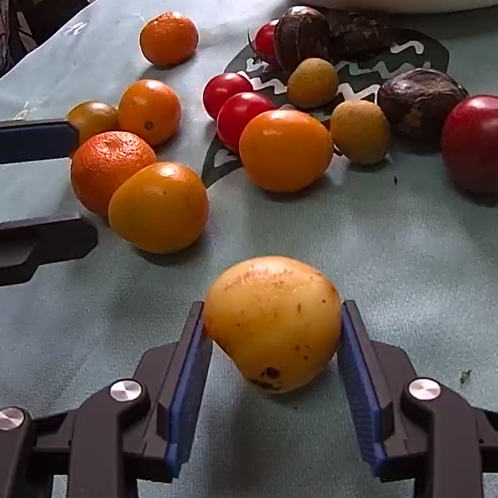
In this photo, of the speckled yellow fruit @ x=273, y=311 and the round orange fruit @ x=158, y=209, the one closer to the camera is the speckled yellow fruit.
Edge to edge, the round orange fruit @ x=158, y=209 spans 1.4 inches.
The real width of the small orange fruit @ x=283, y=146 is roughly 1.4 inches.
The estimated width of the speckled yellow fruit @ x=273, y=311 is 1.3 inches.
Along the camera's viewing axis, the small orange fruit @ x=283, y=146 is 6.3 inches out.
